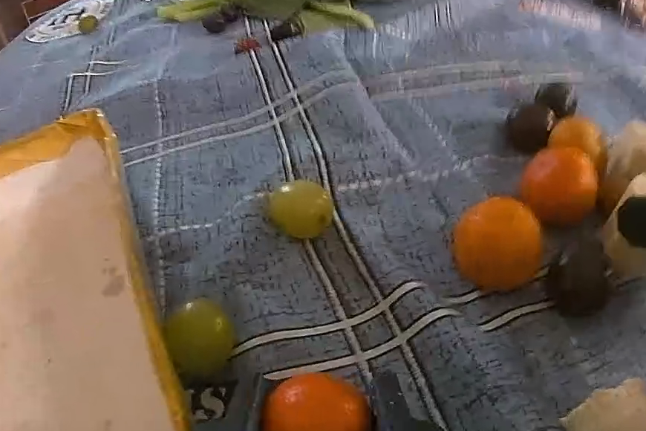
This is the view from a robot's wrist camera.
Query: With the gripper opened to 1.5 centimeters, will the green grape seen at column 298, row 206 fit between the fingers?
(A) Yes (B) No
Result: (B)
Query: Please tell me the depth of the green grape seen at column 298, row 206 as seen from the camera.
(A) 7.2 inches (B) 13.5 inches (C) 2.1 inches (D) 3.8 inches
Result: (A)
